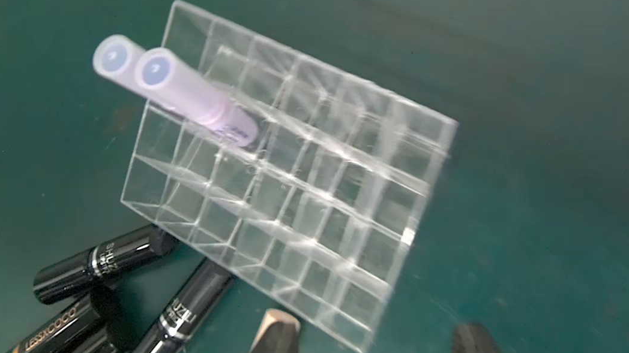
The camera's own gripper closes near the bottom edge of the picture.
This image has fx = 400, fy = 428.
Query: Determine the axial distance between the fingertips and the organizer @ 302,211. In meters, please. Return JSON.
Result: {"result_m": 0.120}
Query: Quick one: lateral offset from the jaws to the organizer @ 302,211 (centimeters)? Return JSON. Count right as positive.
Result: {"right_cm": -3.7}
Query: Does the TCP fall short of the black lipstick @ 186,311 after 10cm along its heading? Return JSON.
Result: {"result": false}
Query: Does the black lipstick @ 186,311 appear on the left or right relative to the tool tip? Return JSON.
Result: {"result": "left"}
